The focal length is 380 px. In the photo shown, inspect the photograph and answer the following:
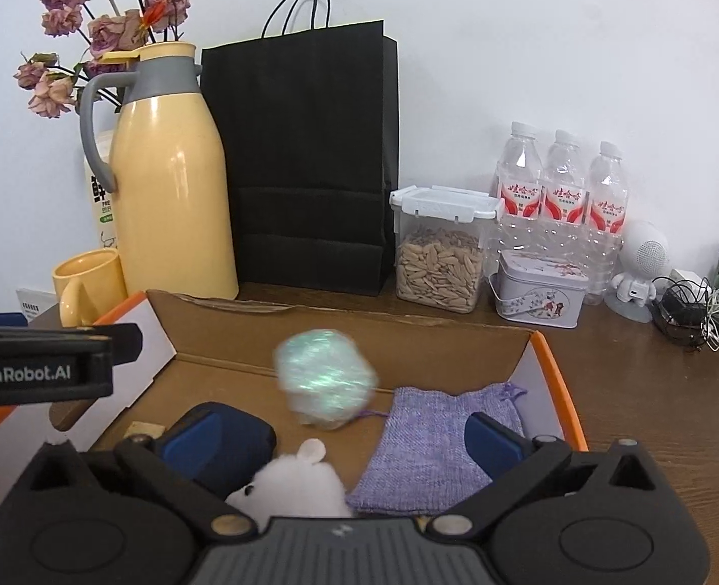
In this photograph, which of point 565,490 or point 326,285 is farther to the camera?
point 326,285

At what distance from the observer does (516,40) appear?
38.6cm

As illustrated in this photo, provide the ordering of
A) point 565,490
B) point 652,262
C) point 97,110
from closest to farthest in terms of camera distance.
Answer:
point 565,490
point 652,262
point 97,110

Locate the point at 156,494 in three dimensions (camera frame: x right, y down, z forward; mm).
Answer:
(-40, 39, 58)

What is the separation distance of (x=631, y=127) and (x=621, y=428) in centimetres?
40.5

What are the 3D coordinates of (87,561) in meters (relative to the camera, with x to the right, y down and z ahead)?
(-0.040, 0.039, 0.033)

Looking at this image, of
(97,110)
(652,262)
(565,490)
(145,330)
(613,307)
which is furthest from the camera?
(97,110)

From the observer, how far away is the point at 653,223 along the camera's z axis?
42.5 cm

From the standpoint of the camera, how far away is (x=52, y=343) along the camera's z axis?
9.2 centimetres

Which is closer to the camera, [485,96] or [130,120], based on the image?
[130,120]

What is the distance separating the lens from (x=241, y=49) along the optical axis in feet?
1.266

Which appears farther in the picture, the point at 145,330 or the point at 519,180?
the point at 519,180

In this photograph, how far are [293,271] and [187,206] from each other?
0.547ft

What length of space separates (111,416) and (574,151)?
1.885ft

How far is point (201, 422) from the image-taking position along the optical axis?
109mm

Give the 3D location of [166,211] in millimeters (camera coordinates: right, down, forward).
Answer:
(-191, -84, 335)

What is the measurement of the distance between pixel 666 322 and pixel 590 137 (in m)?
0.276

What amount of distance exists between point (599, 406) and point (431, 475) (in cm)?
18.3

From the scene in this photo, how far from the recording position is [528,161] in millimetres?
425

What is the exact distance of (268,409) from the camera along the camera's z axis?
0.268 metres

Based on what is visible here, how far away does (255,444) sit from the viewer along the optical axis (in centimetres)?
20.4

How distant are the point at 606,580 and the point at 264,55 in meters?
0.503

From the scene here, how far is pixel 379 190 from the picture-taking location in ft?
1.328
